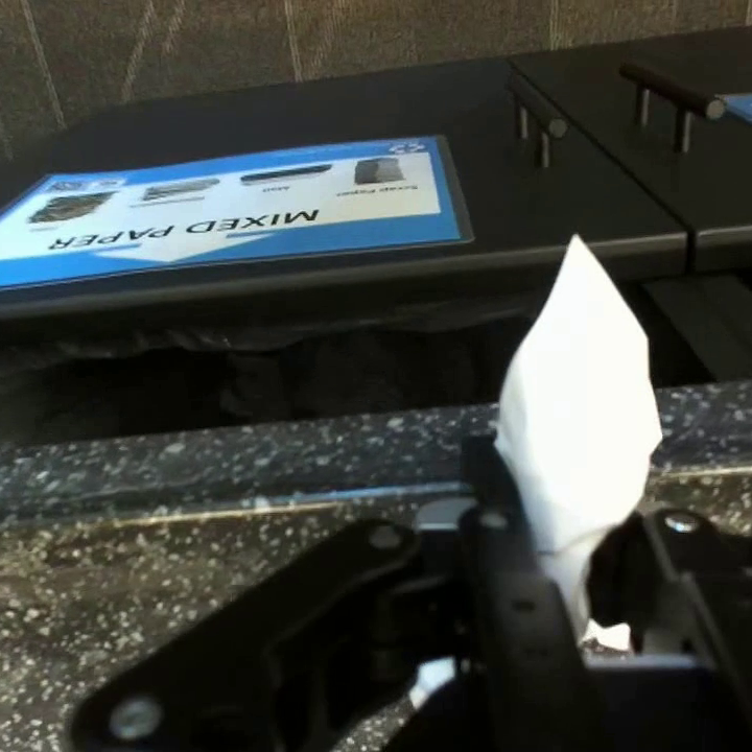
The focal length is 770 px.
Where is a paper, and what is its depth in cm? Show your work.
Pixel: (581, 429)
Edge pixels: (499, 409), (649, 460)
Span in pixels = √((649 − 499)² + (460 − 409)²) = 158 px
Real span ≈ 2.6 cm
Depth = focal length × real span / span in pixels = 770 × 2.6 / 158 = 12.7 cm
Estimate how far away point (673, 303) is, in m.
0.32
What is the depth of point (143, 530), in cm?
18.0
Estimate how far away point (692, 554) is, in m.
0.12
